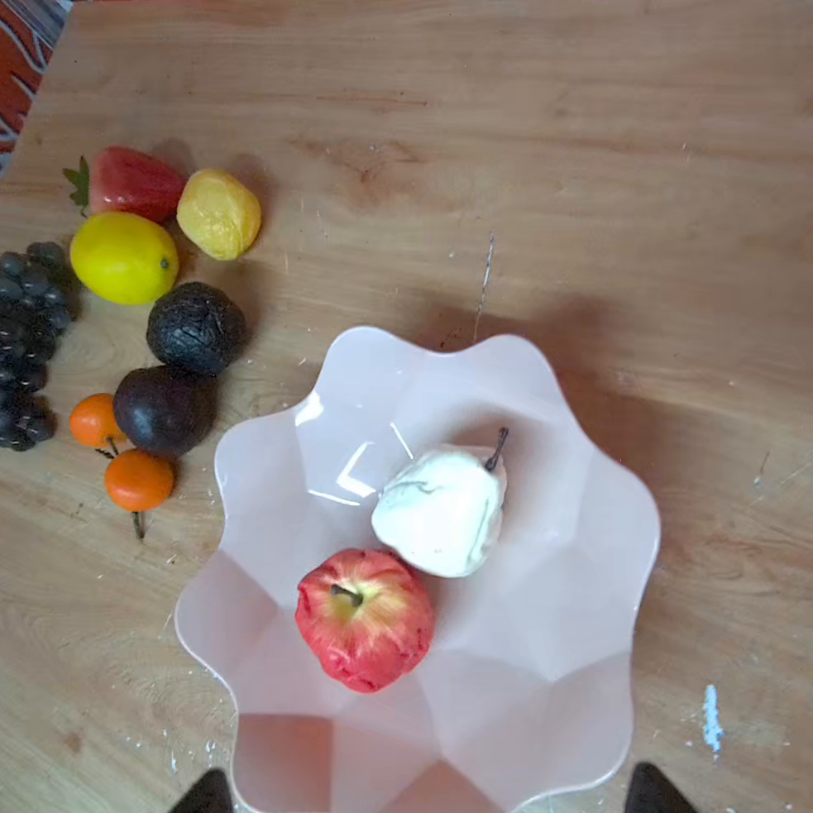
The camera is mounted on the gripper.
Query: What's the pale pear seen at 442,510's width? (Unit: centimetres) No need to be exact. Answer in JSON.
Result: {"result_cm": 7}
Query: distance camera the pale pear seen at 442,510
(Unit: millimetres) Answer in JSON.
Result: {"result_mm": 266}
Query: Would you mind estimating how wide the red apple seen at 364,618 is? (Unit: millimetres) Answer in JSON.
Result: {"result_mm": 63}
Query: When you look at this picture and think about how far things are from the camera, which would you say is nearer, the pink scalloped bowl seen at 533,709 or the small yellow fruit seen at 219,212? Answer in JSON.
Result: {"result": "pink scalloped bowl"}
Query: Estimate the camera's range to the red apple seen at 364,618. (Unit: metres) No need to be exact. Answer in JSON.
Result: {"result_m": 0.27}
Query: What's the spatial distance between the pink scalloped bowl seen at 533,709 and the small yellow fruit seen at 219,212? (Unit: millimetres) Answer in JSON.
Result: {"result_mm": 370}
